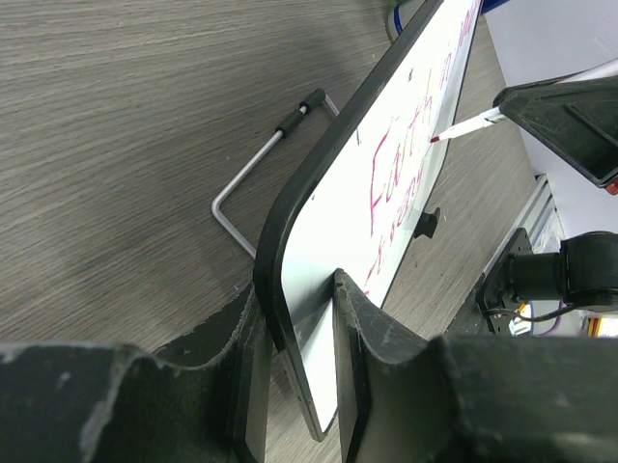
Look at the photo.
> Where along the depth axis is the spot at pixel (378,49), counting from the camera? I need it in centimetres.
~39.2 centimetres
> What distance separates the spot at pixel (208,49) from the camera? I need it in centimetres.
~25.1 centimetres
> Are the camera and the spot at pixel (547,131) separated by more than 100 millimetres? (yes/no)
yes
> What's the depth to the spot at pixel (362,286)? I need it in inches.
~8.0 inches
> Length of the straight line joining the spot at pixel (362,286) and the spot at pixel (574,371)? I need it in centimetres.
~17.1 centimetres
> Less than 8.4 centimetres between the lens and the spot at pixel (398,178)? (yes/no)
no
